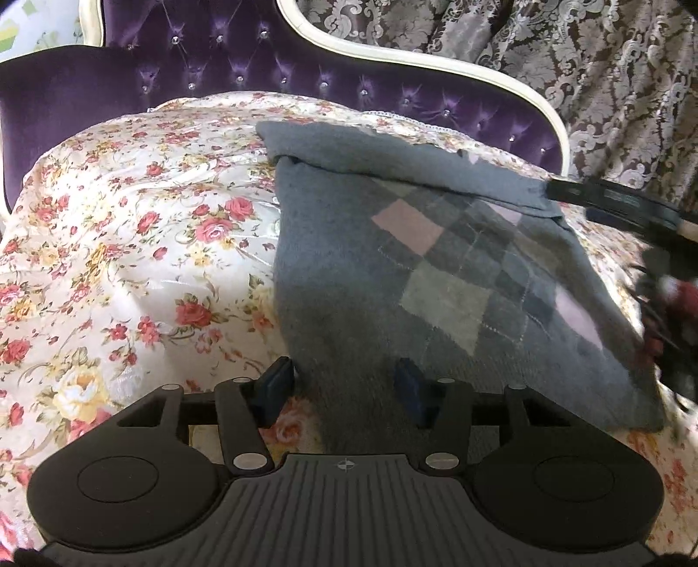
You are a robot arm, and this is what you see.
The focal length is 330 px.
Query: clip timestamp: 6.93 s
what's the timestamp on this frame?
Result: 6.93 s
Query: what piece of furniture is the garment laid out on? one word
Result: bed
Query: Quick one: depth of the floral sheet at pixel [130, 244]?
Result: The floral sheet at pixel [130, 244] sits about 20.9cm away.
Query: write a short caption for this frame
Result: A grey argyle garment lies on a floral bed in front of a purple tufted headboard.
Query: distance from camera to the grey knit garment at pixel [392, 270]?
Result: It's 22.3cm away.
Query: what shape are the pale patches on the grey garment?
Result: diamonds
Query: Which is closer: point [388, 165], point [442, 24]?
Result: Point [388, 165].
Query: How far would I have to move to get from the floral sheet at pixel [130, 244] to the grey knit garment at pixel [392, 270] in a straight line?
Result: Approximately 19.9cm.
